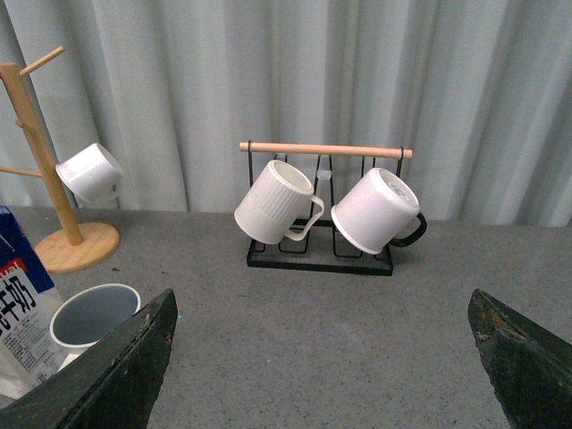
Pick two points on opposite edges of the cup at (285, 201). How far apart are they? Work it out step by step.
Actual span ≈ 11.5 cm
Edge pixels: (258, 241), (304, 175)
Span in pixels = √((304 − 258)² + (241 − 175)²) = 80 px
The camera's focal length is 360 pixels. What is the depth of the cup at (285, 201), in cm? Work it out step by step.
Depth = focal length × actual span / span in pixels = 360 × 11.5 / 80 = 51.8 cm
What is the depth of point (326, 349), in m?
0.424
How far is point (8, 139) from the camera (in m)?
0.637
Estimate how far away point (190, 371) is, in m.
0.399
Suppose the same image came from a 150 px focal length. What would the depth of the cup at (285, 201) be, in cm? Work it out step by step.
Depth = focal length × actual span / span in pixels = 150 × 11.5 / 80 = 21.6 cm
